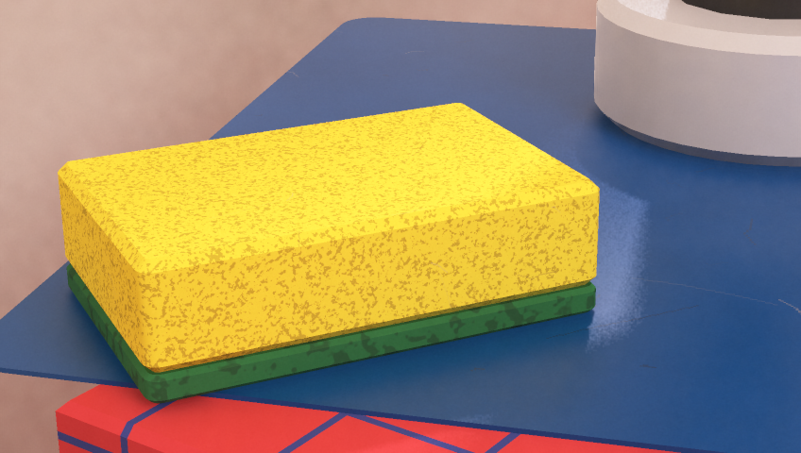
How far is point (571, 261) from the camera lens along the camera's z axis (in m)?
0.335

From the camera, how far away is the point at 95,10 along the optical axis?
618mm

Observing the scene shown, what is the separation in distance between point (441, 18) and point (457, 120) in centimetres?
45.1

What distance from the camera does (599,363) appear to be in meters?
0.320

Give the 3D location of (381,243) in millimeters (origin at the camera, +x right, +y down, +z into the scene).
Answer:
(-4, 3, 314)

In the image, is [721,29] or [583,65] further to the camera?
[583,65]

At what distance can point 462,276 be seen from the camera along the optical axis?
325 mm

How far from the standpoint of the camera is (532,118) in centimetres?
46.6

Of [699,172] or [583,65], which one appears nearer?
[699,172]

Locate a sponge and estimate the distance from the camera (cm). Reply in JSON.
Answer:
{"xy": [323, 245], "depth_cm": 30.9}

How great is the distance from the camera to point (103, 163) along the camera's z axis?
1.134 ft

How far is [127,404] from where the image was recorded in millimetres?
309

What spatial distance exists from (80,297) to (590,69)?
21.9 cm

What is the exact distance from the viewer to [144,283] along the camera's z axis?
0.297 metres

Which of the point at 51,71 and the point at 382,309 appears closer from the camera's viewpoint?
the point at 382,309

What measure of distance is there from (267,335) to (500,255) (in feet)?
0.166

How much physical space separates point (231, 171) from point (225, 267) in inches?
1.71

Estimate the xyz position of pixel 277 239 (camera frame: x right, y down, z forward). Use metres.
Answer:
(-0.023, 0.002, 0.306)
